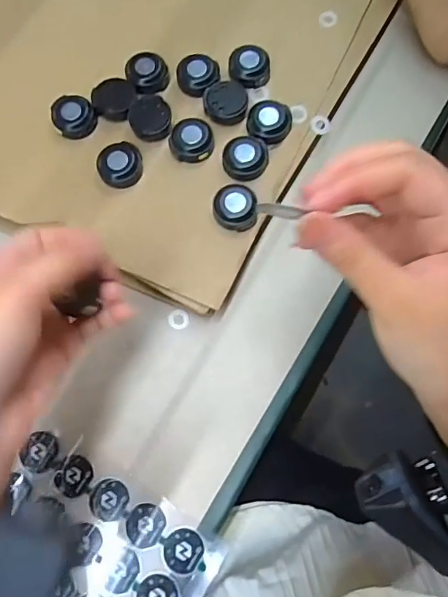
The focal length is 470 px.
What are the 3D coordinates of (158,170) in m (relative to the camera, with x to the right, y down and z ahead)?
(-0.045, -0.088, 0.324)

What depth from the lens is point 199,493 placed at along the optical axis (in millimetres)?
291

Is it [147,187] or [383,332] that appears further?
[147,187]

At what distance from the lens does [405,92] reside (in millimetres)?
363

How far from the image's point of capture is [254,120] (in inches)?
12.74

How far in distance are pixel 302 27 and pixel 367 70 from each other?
0.197 ft

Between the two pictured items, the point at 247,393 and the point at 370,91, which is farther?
the point at 370,91

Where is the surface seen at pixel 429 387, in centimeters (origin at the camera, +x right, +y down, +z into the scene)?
(8.0, 3.5, 18.3)

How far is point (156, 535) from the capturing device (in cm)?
28.6

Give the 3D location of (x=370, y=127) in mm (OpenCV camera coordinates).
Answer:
(110, -129, 353)

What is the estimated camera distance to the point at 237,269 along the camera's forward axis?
0.305 meters

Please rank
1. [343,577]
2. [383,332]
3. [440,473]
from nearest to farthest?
[383,332] < [440,473] < [343,577]

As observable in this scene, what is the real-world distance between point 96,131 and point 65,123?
2.1 centimetres

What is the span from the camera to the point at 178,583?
10.96 inches

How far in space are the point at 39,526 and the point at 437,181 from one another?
18.0 centimetres

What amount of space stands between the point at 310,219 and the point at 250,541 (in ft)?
1.068

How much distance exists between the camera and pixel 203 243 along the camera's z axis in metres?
0.313

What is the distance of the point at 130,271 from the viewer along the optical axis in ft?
1.002

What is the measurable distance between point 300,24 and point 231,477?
0.331 meters

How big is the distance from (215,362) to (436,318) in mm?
167

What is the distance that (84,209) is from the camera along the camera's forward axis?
0.314 metres

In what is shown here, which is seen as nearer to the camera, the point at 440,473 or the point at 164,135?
the point at 440,473

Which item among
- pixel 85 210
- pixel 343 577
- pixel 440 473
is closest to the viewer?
pixel 440 473
